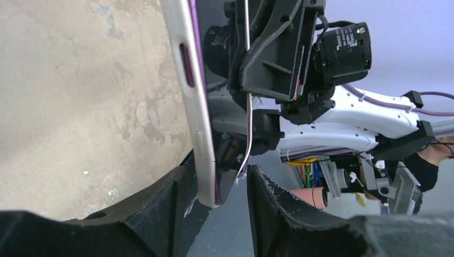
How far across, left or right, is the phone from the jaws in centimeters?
left: 0.5

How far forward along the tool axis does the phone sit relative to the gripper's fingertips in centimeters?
1.1

